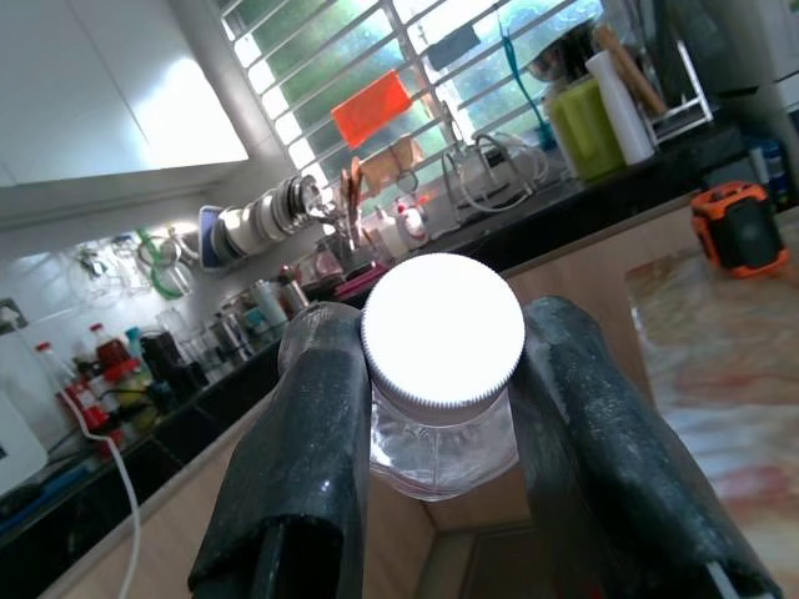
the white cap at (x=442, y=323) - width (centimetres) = 2.8
